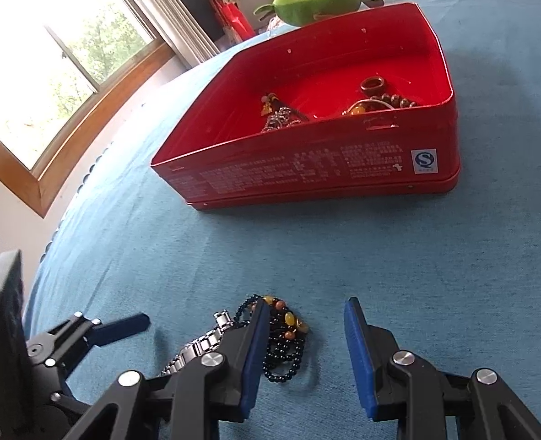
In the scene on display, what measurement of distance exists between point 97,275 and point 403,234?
0.380 m

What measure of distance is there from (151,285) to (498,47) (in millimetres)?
471

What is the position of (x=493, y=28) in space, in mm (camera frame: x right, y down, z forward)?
(295, -280, 228)

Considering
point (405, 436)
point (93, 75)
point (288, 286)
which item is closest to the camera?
point (405, 436)

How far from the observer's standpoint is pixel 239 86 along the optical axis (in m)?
0.354

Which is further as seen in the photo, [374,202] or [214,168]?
[214,168]

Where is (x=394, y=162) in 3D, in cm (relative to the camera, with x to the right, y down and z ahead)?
(7.3, -3.5, 15.3)

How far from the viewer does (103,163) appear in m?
0.682

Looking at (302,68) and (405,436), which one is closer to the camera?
(405,436)

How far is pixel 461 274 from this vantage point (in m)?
0.125

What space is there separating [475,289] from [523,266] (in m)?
0.033

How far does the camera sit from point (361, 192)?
7.26 inches

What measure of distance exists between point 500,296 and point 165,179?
270 mm

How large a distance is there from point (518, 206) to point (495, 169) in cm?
3.3

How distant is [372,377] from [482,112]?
22.4 centimetres

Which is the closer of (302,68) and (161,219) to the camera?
(161,219)

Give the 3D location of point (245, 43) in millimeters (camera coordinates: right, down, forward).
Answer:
(-83, -482, 663)

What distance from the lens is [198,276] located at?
22.8 centimetres

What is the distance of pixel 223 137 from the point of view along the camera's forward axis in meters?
0.327

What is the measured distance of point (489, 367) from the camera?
0.091 m

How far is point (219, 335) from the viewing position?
182 mm

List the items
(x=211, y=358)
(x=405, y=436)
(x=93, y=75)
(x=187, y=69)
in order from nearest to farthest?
(x=405, y=436) → (x=211, y=358) → (x=93, y=75) → (x=187, y=69)

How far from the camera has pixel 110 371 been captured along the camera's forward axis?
0.225 metres
